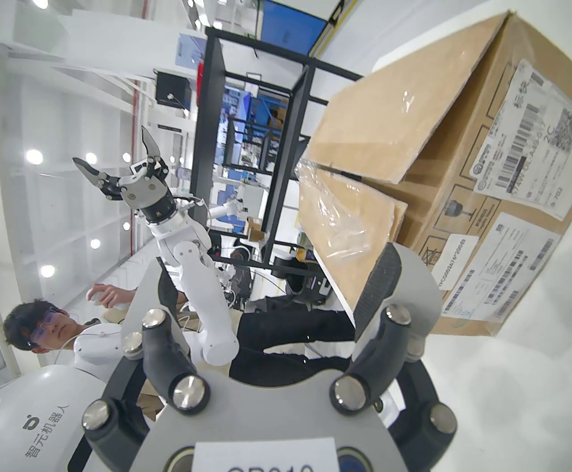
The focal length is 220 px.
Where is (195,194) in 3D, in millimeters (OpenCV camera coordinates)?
(-289, -142, 753)

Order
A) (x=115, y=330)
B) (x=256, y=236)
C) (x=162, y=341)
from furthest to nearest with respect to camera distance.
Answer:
(x=256, y=236) > (x=115, y=330) > (x=162, y=341)

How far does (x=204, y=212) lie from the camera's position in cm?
95.2

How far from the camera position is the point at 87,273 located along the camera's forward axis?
457.1 centimetres

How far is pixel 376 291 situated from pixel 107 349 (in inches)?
22.88

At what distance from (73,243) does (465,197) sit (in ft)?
19.16

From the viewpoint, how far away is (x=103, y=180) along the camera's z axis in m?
0.35

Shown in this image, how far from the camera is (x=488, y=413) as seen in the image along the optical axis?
20.5 cm

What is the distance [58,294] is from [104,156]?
2979mm

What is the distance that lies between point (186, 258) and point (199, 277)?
5.4 cm

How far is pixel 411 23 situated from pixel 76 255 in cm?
606.5

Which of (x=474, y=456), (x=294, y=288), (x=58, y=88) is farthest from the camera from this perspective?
(x=58, y=88)

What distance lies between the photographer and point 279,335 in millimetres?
889

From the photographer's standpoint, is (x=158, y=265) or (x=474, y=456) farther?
(x=474, y=456)

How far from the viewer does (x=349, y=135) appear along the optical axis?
0.854 feet

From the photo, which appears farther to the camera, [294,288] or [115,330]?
[294,288]

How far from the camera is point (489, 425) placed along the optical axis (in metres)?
0.20

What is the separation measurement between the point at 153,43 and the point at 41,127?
2.43 m

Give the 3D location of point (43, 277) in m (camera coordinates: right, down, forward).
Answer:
(-4.089, 0.714, 3.589)

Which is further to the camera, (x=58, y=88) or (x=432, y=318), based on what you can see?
(x=58, y=88)

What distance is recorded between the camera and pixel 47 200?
3614 millimetres

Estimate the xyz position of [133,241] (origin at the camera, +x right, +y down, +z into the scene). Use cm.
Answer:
(-349.7, 14.9, 522.2)

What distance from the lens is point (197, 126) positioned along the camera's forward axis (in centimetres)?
70.8
